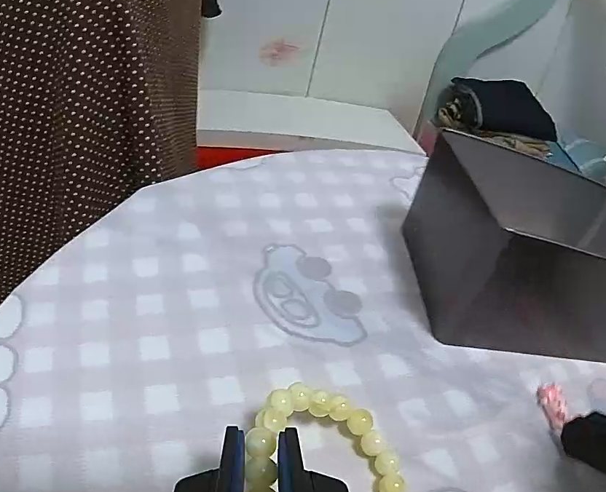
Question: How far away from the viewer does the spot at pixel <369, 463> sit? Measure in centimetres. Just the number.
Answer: 14.5

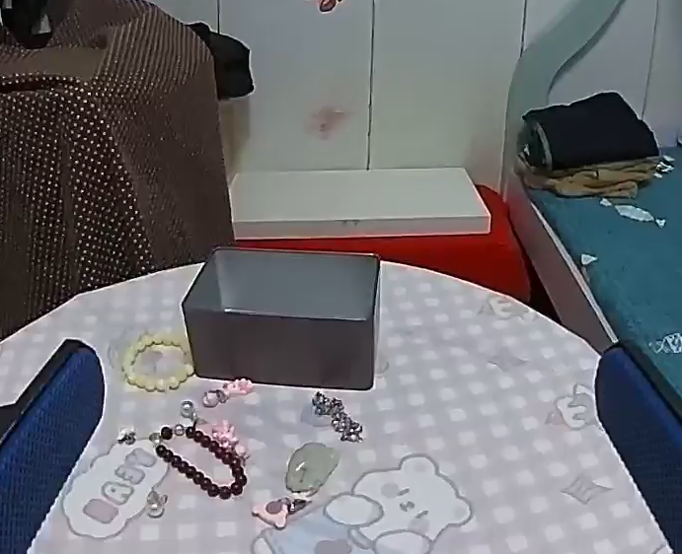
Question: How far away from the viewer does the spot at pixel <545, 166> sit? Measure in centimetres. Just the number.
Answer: 135.3

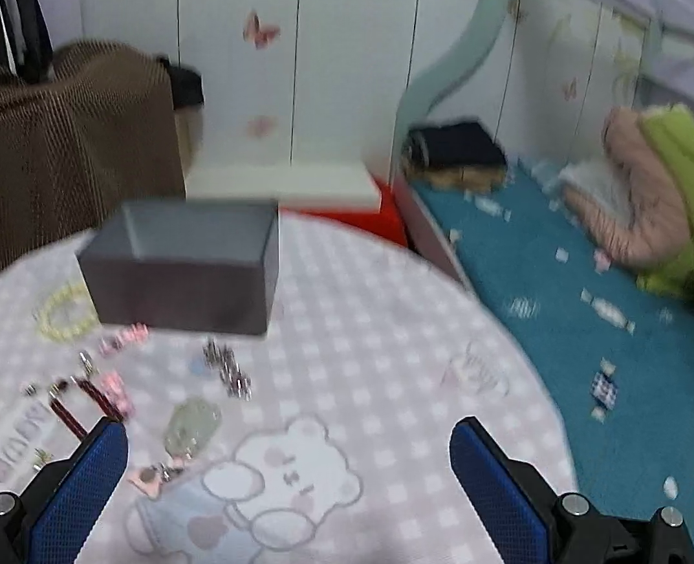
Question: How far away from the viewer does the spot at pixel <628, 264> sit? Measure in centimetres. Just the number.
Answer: 97.4

